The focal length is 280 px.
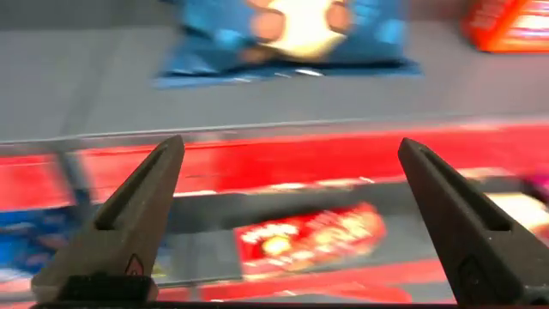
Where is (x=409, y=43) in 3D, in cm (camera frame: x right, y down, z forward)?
(12.9, -10.5, 26.2)

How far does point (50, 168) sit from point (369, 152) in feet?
0.728

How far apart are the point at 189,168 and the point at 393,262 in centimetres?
51.8

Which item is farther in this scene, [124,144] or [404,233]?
[404,233]

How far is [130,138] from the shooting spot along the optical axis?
0.609 ft

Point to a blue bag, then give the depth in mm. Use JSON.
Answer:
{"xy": [292, 31], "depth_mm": 186}

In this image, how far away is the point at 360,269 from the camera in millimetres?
556

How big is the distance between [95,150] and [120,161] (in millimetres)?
17

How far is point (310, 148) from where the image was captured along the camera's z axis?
0.654ft

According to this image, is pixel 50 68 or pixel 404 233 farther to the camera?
pixel 404 233

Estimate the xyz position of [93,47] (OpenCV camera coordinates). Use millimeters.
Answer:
(-154, -92, 238)

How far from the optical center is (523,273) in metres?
0.063

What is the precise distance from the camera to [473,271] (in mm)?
76

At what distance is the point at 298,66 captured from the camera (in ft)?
0.736

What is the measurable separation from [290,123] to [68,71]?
0.595ft

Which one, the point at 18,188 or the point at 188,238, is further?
the point at 188,238

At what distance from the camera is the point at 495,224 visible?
3.09 inches

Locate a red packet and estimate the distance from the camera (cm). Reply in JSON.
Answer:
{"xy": [310, 236], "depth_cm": 47.2}

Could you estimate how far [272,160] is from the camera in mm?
200
